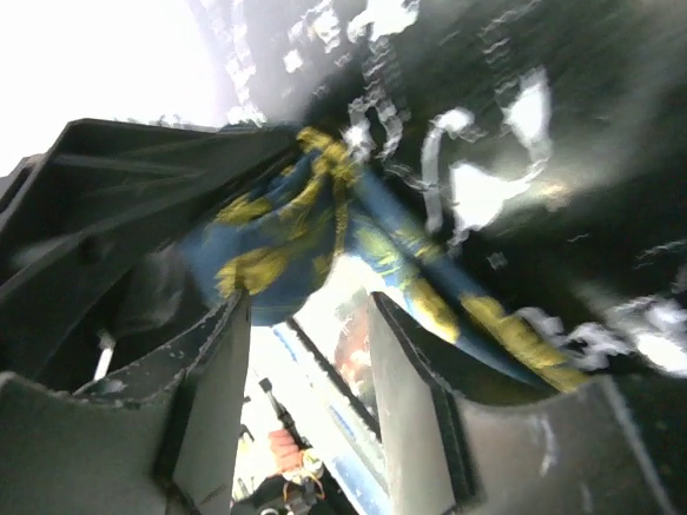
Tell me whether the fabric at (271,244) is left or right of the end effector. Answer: left
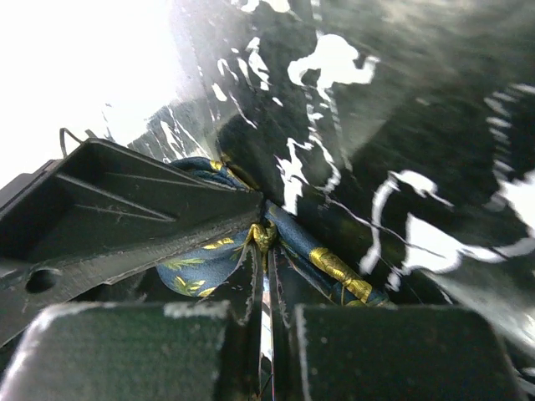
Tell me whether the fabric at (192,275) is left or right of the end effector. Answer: left
